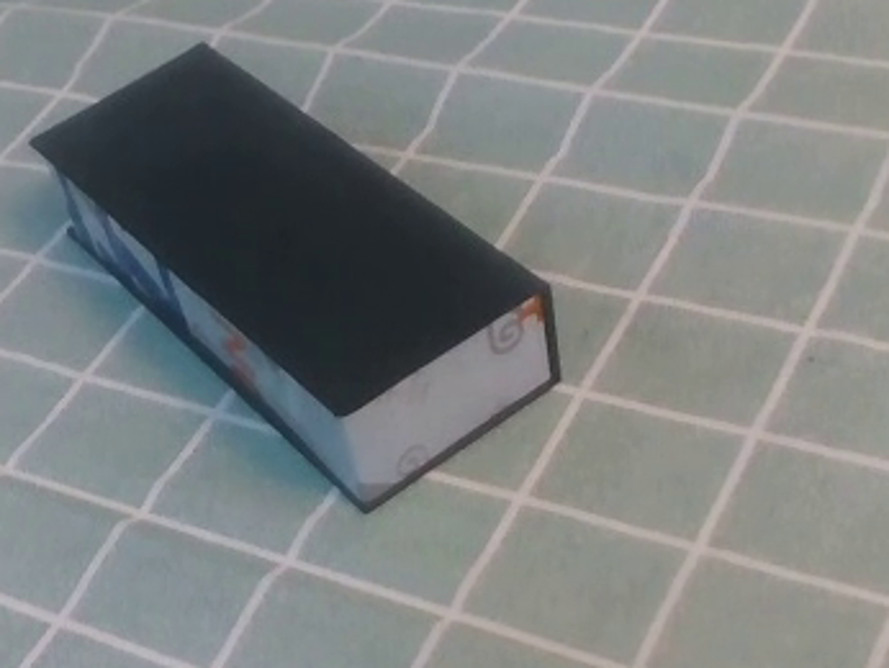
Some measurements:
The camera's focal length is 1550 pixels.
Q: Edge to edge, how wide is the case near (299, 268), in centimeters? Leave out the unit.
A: 7.6
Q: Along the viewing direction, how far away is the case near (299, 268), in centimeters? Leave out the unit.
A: 43.0
